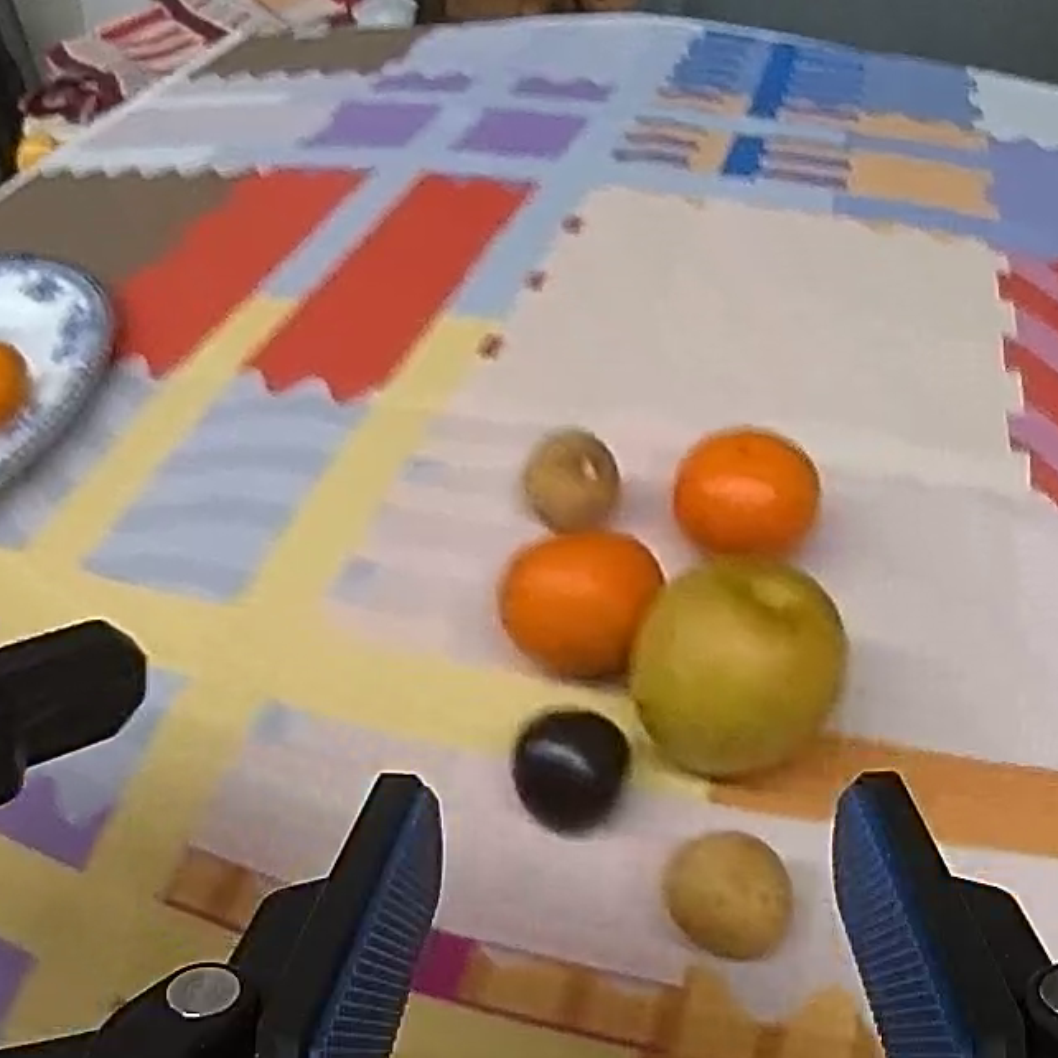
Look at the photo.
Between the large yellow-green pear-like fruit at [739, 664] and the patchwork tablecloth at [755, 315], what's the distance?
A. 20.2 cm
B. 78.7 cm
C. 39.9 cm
A
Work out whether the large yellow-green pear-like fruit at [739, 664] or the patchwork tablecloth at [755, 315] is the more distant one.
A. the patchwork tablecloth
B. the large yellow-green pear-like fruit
A
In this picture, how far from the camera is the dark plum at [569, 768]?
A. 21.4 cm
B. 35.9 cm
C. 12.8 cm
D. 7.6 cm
A
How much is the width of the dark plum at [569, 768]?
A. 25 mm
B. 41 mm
A
